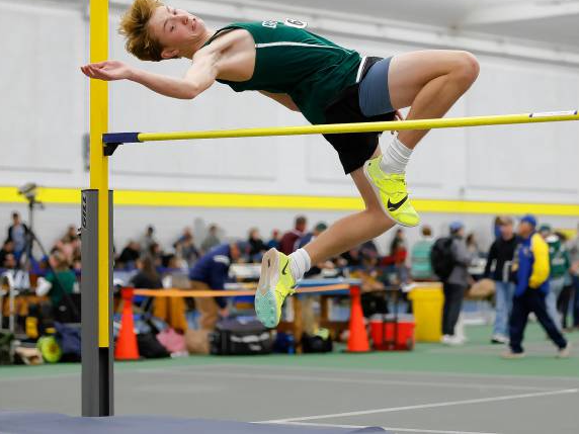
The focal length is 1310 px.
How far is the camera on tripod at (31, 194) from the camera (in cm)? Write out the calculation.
Edge pixels: (27, 182), (31, 205)
Physical size: about 28.8 cm
Size in the image = sqrt((31 - 27)^2 + (205 - 182)^2) = 23 px
Depth = focal length * physical size / size in the image = 1310 * 28.8 / 23 = 1640.3 cm
